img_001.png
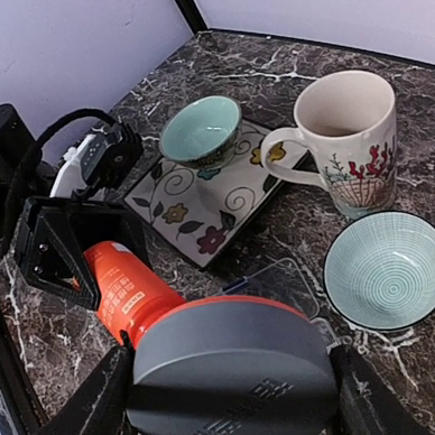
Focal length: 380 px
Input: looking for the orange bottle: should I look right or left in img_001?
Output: Left
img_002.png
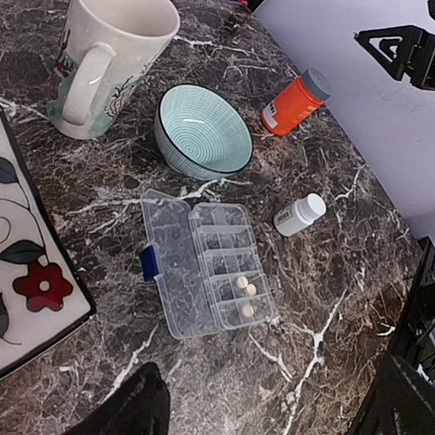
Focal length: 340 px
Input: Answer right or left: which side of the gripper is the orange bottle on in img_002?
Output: Right
